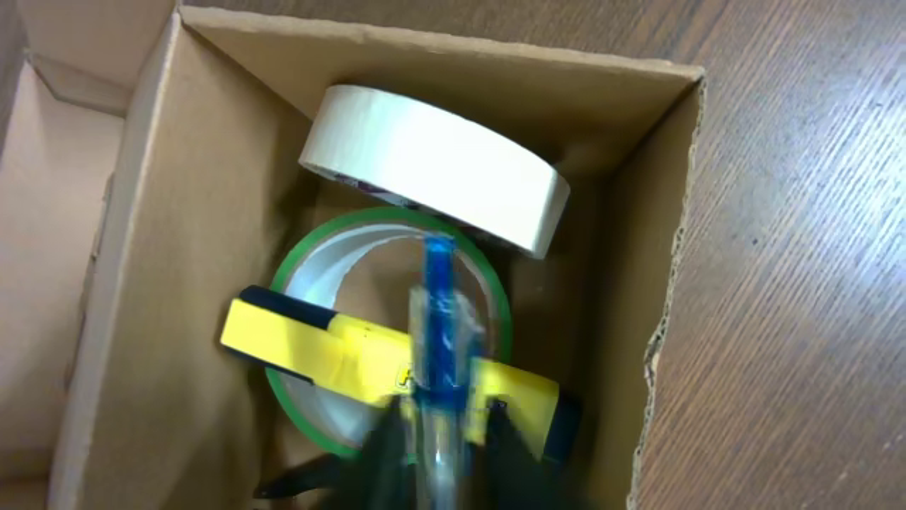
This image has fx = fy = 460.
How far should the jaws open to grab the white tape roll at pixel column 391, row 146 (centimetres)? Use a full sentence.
In reality, the white tape roll at pixel column 391, row 146 is 2.5 cm wide.
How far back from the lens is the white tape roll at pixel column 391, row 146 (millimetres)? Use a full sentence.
In this image, the depth of the white tape roll at pixel column 391, row 146 is roughly 125 mm.
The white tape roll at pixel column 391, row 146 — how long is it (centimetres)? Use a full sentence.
The longest visible dimension of the white tape roll at pixel column 391, row 146 is 8.1 cm.
